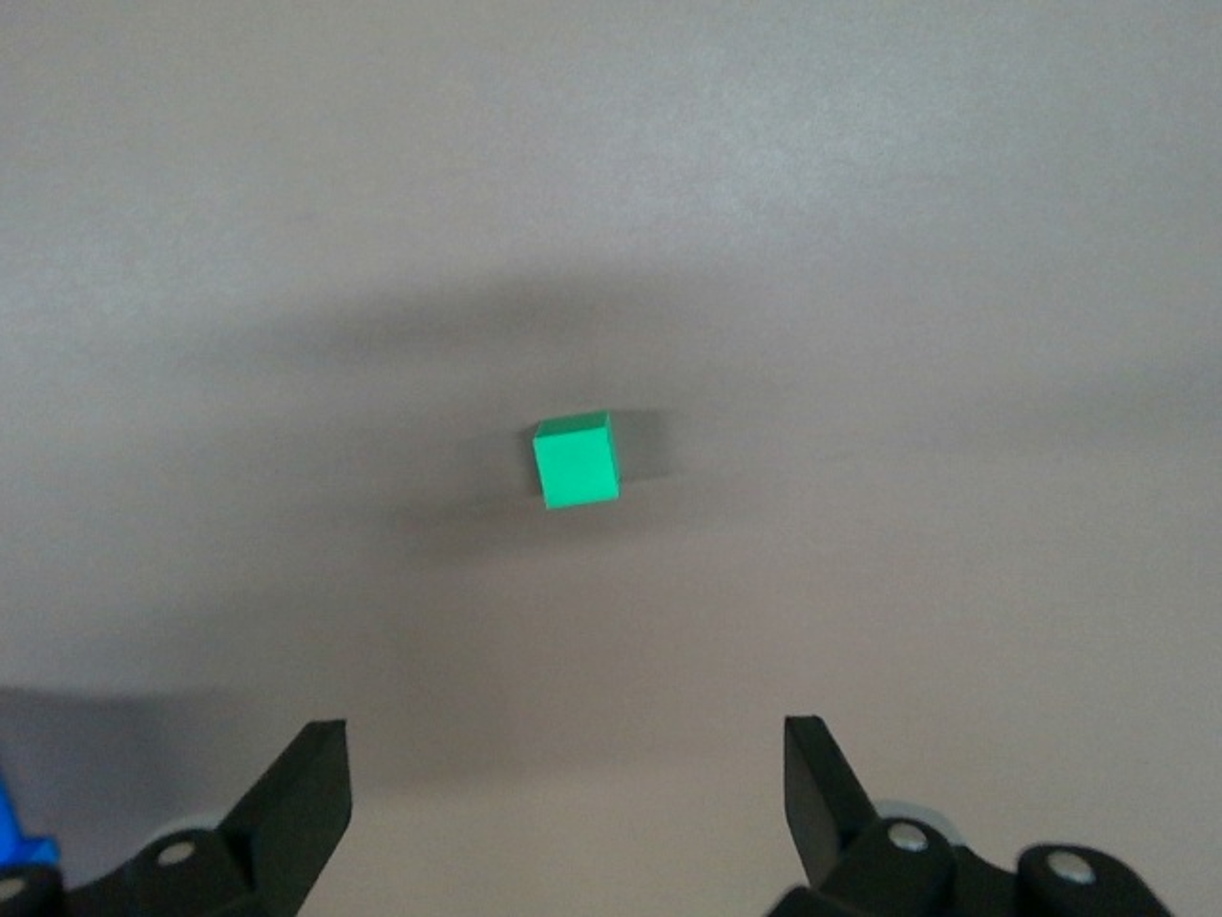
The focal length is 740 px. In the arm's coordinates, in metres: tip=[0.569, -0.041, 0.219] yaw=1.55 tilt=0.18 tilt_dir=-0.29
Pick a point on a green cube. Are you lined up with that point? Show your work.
Green cube: pixel (577, 461)
Going straight down, the gripper lands at: (608, 469)
Gap right in the image ≈ -0.015 m
Gap up in the image ≈ 0.004 m
Image right, in the arm's axes = (cos(yaw), sin(yaw)) = (cos(1.55), sin(1.55)) = (0.021, 1.000)
Image up, in the arm's axes = (-sin(yaw), cos(yaw)) = (-1.000, 0.021)
Move = gap right × image right + gap up × image up = -0.015 × (0.021, 1.000) + 0.004 × (-1.000, 0.021) = (-0.004, -0.015) m
Target = tip + move = (0.569, -0.041) + (-0.004, -0.015) = (0.565, -0.056) m
Distance to move = √((-0.004)² + (-0.015)²) = 0.016 m
Lined up (within 0.02 m)? 0.016 < 0.02, so yes
